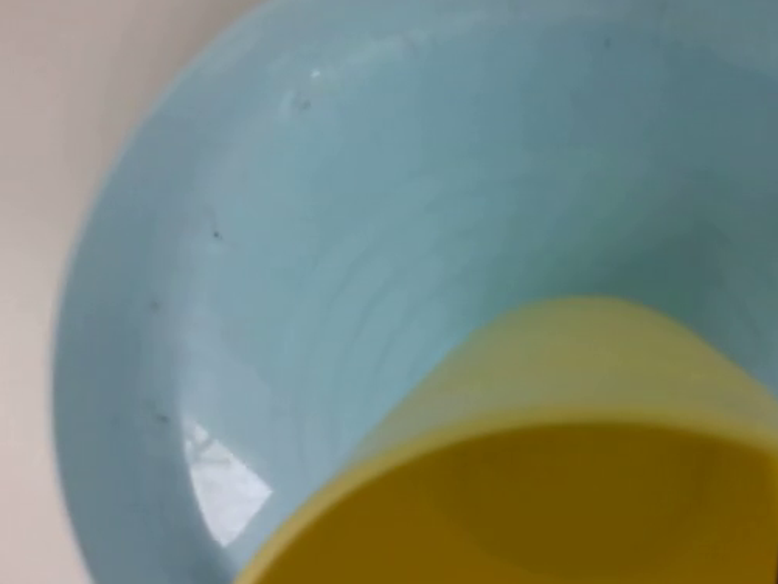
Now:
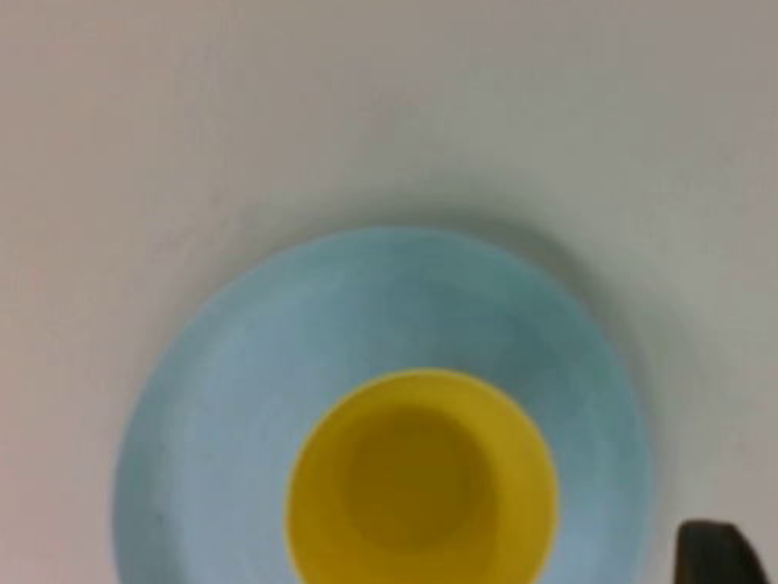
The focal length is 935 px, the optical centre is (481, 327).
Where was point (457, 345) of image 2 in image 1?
[652, 222]
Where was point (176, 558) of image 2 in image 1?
[170, 498]
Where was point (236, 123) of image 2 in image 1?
out of view
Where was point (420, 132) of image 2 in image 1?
out of view
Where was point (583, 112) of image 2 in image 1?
out of view
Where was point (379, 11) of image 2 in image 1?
out of view
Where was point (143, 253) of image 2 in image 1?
out of view
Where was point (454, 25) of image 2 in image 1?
out of view
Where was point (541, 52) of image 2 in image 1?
out of view
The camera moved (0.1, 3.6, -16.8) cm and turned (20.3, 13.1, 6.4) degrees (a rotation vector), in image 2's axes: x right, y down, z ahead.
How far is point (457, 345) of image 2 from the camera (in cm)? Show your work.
In image 1: (652, 222)
Lens distortion: small
With the camera's turn undone = (652, 222) rotated by (-20.3, -13.1, -6.4) degrees = (442, 551)
Shift in y = 551 - 345 = 206 px
Pixels from centre = 551 - 327 = 224 px
Depth = (focal length * move down - pixels from centre * move ahead) / shift = (935 * 3.6 - 224 * (-16.8)) / 206 = (3366 - (-3763.2)) / 206 = 7129.2 / 206 = 34.6 cm
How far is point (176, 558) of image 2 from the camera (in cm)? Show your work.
In image 1: (170, 498)
Lens distortion: small
With the camera's turn undone = (170, 498) rotated by (-20.3, -13.1, -6.4) degrees = (-121, 992)
Shift in y = 992 - 558 = 434 px
Pixels from centre = 992 - 327 = 665 px
Depth = (focal length * move down - pixels from centre * move ahead) / shift = (935 * 3.6 - 665 * (-16.8)) / 434 = (3366 - (-11172)) / 434 = 14538 / 434 = 33.5 cm
